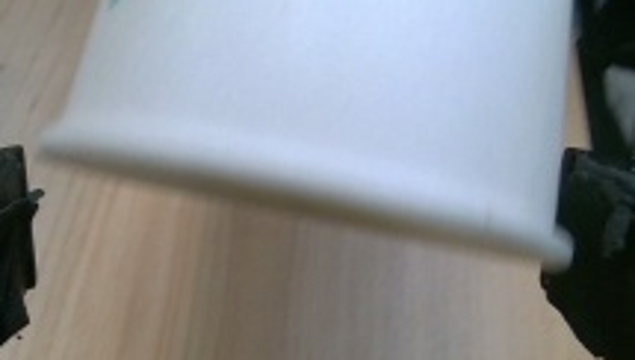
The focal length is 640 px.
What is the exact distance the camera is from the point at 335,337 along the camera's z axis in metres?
0.197

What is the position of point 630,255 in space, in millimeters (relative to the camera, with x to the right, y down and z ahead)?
(40, 10, 90)

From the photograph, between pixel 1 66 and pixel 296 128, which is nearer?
pixel 296 128

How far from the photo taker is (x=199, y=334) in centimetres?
18.3

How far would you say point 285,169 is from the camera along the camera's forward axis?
2.54 inches

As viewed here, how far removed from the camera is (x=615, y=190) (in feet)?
0.305

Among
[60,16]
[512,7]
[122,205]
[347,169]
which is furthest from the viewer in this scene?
[60,16]

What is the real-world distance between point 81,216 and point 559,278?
13.5 centimetres

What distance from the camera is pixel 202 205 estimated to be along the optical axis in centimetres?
20.1

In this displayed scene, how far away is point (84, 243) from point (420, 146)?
0.142m

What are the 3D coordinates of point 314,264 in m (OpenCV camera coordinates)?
(-0.002, 0.027, 0.206)

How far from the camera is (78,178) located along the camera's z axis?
0.190m

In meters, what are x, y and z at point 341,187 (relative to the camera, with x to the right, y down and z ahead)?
(0.002, 0.001, 0.064)

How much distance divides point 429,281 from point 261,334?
6.1 cm

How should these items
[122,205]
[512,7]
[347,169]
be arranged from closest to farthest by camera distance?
[347,169] < [512,7] < [122,205]

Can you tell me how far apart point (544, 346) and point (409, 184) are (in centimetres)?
17.8

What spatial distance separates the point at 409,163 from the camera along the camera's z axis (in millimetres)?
66

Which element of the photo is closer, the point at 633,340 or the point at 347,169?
the point at 347,169

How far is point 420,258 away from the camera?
22.1cm

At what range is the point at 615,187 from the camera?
94 mm

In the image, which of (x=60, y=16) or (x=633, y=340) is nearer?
(x=633, y=340)
